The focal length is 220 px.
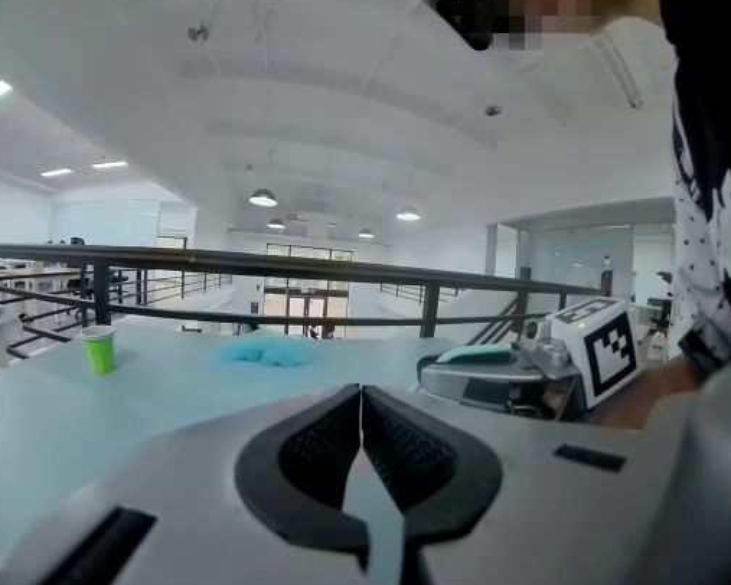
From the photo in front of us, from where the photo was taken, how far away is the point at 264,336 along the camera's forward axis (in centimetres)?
53.1

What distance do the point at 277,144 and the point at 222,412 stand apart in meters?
4.433

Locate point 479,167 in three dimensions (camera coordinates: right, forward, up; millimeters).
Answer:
(2336, 3763, 2512)

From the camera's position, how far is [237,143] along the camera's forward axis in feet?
10.347

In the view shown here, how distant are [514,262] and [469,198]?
1.812 metres

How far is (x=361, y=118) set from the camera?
2.935m

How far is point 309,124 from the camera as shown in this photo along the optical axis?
118.69 inches

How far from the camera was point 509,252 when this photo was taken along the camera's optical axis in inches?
174.83

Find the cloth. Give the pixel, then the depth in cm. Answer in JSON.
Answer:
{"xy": [268, 355], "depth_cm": 46.8}

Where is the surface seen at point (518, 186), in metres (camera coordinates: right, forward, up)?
(2.801, 3.257, 1.896)

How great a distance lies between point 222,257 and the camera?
62.3 centimetres

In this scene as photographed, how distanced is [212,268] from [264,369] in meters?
0.409

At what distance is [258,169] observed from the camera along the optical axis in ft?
12.993

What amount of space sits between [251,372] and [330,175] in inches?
188.43

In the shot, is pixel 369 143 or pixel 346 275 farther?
pixel 369 143

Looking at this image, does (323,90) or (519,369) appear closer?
(519,369)

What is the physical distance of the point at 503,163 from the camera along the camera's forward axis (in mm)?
3323

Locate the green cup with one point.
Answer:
(100,347)

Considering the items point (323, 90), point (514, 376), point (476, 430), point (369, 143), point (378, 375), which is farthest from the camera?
point (369, 143)
